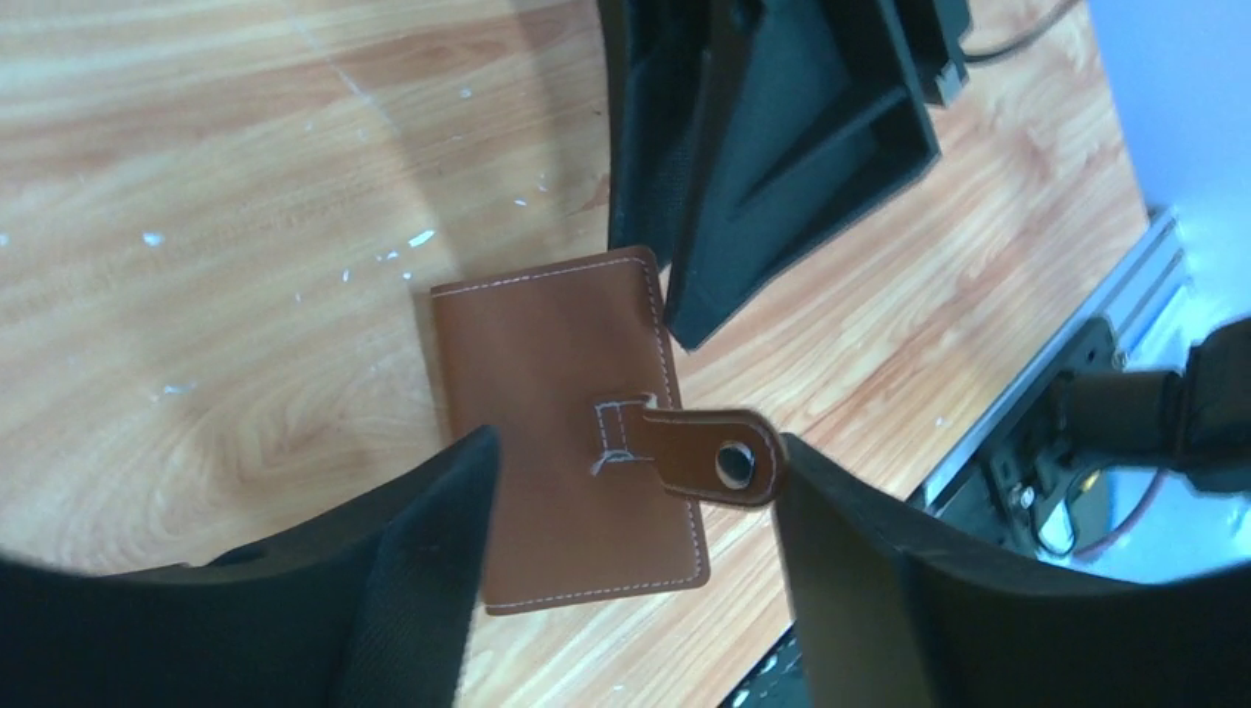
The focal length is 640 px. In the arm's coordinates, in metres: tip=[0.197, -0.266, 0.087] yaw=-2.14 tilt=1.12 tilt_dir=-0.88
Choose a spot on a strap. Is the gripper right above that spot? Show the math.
Strap: pixel (710, 456)
Spot straight below the gripper: (554, 442)
Error right in the picture ≈ 0.007 m
Error up in the picture ≈ -0.004 m
Picture right, in the arm's axes = (cos(yaw), sin(yaw)) = (cos(-2.14), sin(-2.14)) = (-0.539, -0.842)
Picture up, in the arm's axes = (-sin(yaw), cos(yaw)) = (0.842, -0.539)
Move = error right * picture right + error up * picture up = 0.007 * (-0.539, -0.842) + (-0.004) * (0.842, -0.539) = (-0.007, -0.004) m
New position = tip + move = (0.197, -0.266) + (-0.007, -0.004) = (0.190, -0.270) m
Distance to move = sqrt((-0.007)^2 + (-0.004)^2) = 0.008 m
Lined up (within 0.02 m)? 0.008 < 0.02, so yes
